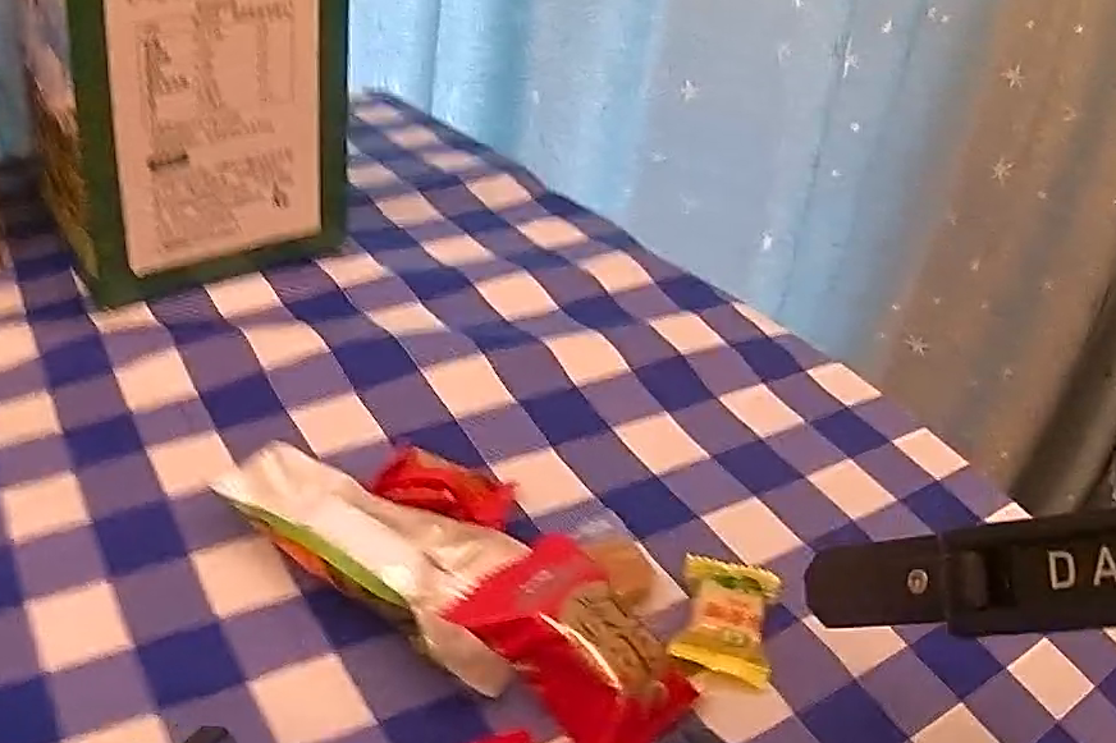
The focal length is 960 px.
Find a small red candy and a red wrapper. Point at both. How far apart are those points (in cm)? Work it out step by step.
Small red candy: at (417, 480), depth ≈ 30.8 cm
Red wrapper: at (602, 675), depth ≈ 24.3 cm
Offset across the image ≈ 7.3 cm
Depth offset = 30.8 − 24.3 = 6.5 cm
Distance = √(offset across the image² + depth offset²) = √(7.3² + 6.5²) = 9.8 cm
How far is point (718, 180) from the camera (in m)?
0.818
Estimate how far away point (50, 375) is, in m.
0.363
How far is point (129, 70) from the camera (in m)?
0.339
